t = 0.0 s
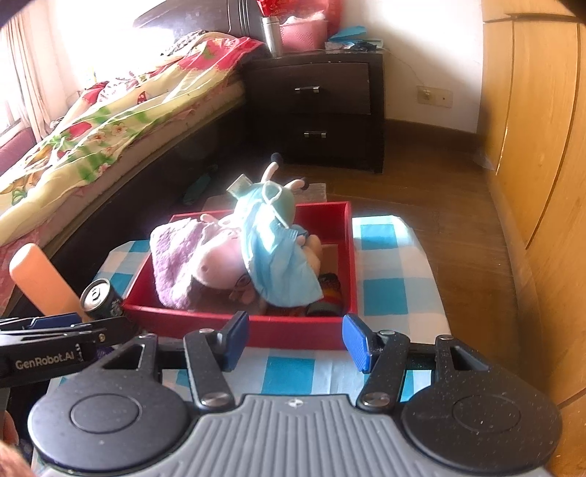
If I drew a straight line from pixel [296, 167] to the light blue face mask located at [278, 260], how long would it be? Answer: I'd say 0.957 m.
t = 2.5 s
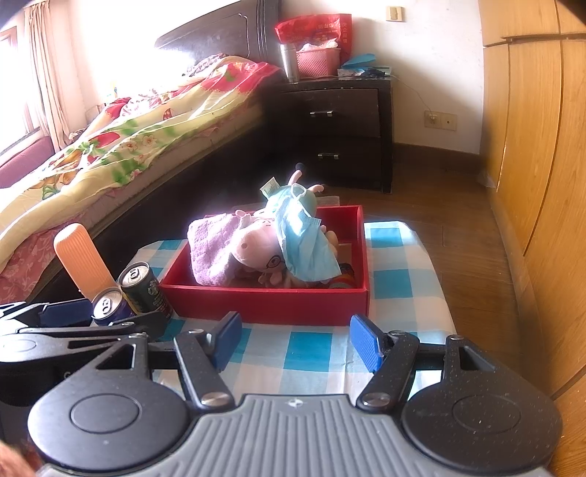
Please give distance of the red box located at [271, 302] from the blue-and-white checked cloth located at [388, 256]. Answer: Somewhere around 0.210 m.
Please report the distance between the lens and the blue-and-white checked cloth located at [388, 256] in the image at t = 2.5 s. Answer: It's about 0.425 m away.
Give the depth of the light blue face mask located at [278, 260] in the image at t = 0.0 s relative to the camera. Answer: Somewhere near 0.258 m.
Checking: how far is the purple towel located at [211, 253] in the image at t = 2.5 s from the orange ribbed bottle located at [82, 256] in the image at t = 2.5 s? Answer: 0.188 m or so.
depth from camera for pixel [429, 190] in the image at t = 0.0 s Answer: Its depth is about 0.919 m.
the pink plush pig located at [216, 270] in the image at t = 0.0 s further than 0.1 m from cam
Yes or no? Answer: yes
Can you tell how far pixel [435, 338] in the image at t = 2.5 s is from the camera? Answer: About 0.301 m from the camera.
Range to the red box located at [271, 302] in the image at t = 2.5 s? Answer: The red box located at [271, 302] in the image at t = 2.5 s sits about 0.329 m away.
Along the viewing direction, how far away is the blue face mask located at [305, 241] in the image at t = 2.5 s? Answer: That's 0.317 m.
